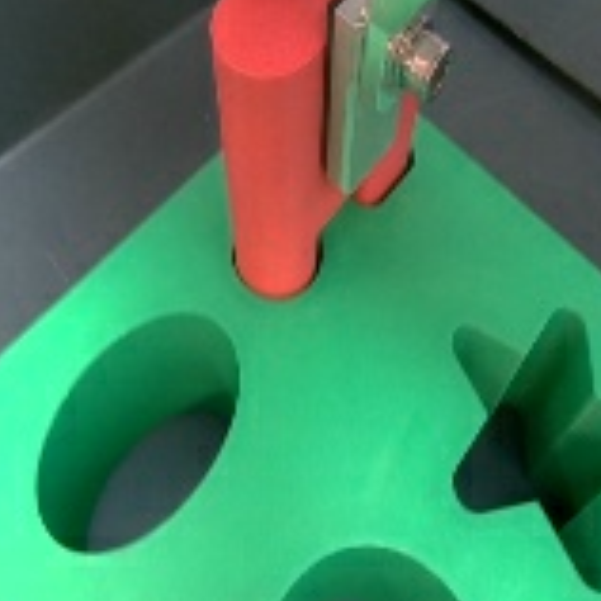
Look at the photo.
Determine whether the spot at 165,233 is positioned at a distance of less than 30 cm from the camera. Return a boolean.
true

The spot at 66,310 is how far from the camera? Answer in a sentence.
The estimated depth of the spot at 66,310 from the camera is 16.2 cm.

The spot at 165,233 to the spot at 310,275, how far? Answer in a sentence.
The distance separating the spot at 165,233 and the spot at 310,275 is roughly 4.4 cm.

